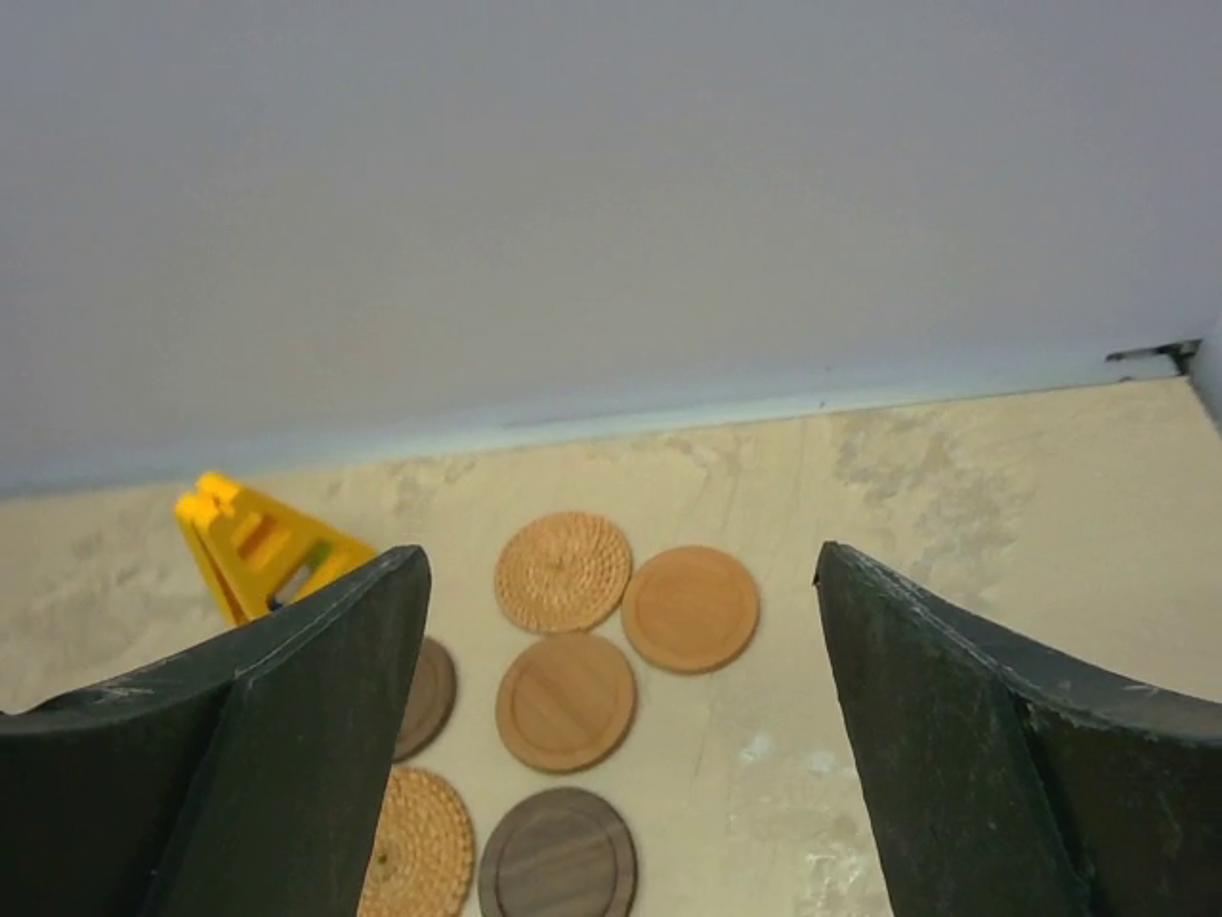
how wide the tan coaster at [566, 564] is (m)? About 0.098 m across.
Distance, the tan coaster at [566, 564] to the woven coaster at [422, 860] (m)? They're about 0.203 m apart.
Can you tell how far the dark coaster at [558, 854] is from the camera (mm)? Around 420 mm.
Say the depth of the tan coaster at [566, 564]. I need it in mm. Somewhere near 533 mm.
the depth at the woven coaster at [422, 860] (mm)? 432 mm or so.
